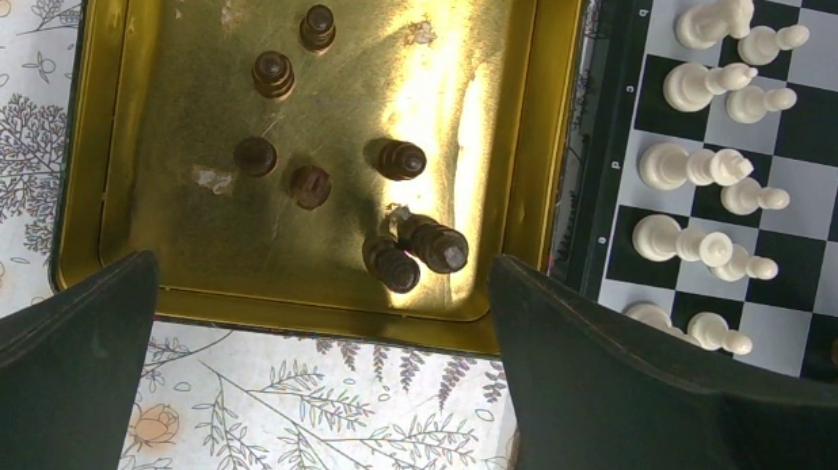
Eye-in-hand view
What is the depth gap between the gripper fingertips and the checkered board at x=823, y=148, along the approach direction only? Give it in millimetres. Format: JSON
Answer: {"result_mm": 91}
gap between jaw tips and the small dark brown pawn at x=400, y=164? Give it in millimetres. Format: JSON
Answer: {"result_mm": 71}
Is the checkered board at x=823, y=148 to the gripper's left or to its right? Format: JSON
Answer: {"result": "right"}
